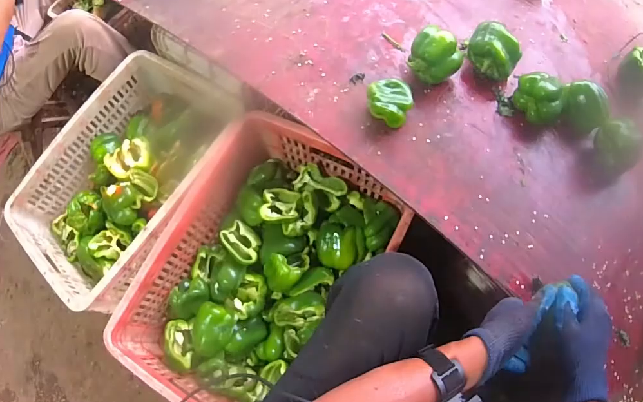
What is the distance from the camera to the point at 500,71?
0.586 m

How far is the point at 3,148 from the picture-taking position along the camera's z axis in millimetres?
1073

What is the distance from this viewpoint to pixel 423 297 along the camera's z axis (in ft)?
1.274

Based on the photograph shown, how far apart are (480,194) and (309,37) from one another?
39.3 cm

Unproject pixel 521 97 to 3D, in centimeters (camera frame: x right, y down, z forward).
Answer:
(33.8, -15.9, 57.6)

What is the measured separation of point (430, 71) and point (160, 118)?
23.64 inches

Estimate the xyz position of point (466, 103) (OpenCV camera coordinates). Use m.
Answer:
(0.246, -0.153, 0.611)

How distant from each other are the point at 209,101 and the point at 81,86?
0.717 m

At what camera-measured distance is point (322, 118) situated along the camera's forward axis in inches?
23.87

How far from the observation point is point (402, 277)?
40.0cm

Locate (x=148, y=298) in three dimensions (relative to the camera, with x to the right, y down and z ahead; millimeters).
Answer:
(-301, 179, 642)

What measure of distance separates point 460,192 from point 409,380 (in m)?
0.293

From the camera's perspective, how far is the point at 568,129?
1.900 feet

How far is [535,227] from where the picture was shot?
0.533 metres

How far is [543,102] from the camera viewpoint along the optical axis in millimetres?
542

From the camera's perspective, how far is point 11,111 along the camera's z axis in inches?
28.83
